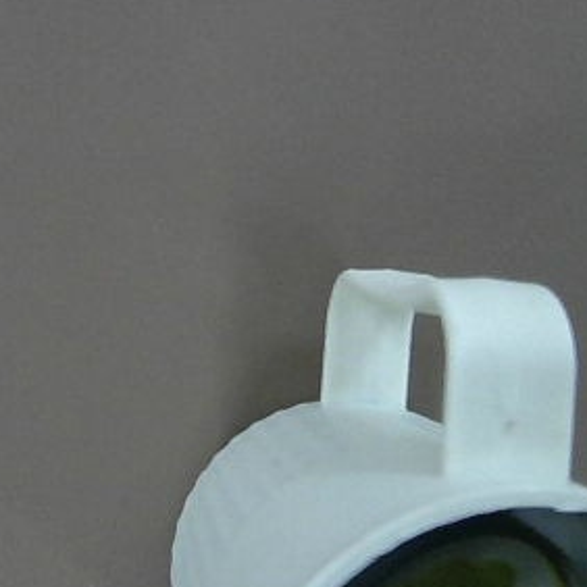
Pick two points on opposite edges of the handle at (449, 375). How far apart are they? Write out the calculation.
Physical size ≈ 2.6 cm
Opposite edges: (443, 451), (458, 279)
Apparent size = sqrt((458 - 443)^2 + (451 - 279)^2) = 173 px
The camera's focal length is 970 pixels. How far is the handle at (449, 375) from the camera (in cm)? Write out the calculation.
Distance from the camera = focal length * physical size / apparent size = 970 * 2.6 / 173 = 14.6 cm
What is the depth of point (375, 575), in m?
0.18
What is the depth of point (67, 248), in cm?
21.4
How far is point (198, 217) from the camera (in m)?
0.21
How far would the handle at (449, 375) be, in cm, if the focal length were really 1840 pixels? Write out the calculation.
Distance from the camera = focal length * physical size / apparent size = 1840 * 2.6 / 173 = 27.7 cm
